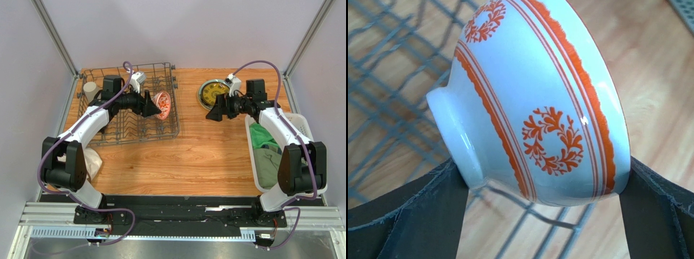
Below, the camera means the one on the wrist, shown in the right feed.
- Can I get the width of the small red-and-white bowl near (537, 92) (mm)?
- around 65 mm
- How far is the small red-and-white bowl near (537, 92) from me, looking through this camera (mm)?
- around 104 mm
